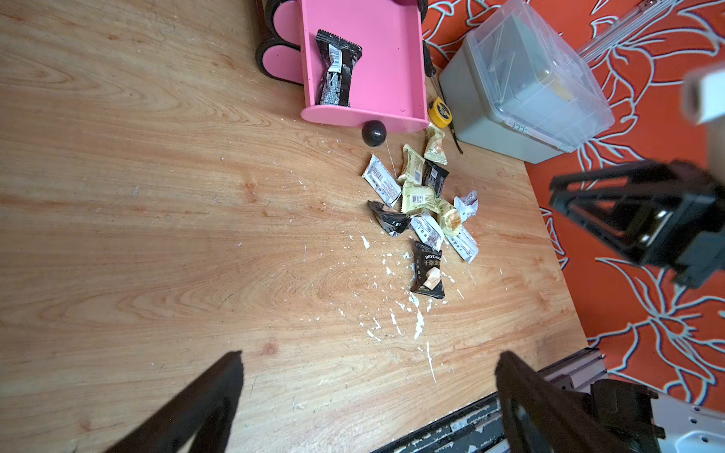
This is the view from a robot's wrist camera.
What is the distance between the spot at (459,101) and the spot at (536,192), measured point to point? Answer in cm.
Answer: 41.8
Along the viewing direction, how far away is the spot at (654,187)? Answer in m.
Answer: 0.208
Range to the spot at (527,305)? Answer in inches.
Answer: 21.1
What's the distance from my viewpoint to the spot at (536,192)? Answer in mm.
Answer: 795
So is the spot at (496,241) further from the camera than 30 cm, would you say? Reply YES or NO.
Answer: YES
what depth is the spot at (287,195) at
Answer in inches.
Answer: 12.8
